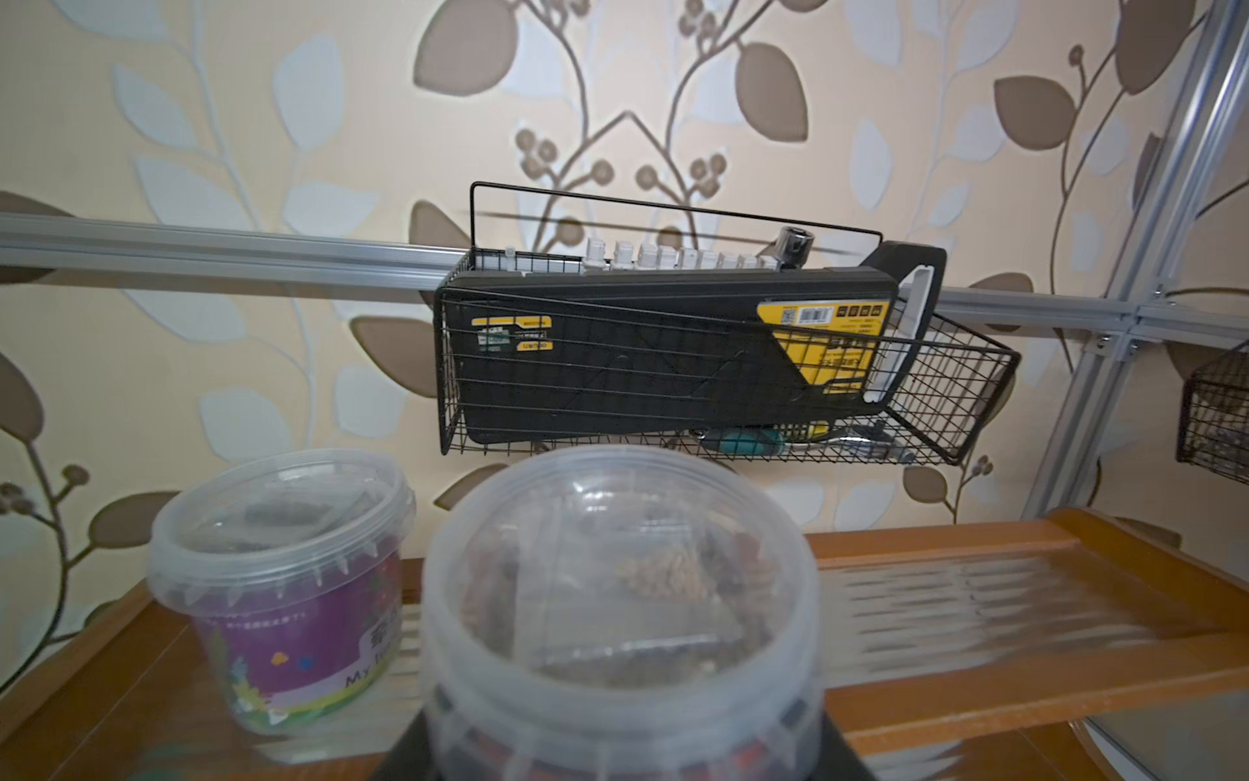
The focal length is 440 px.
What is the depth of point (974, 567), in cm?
24.4
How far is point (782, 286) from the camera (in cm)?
23.9
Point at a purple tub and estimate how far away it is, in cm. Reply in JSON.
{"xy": [290, 594], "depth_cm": 12.0}
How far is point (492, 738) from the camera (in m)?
0.066
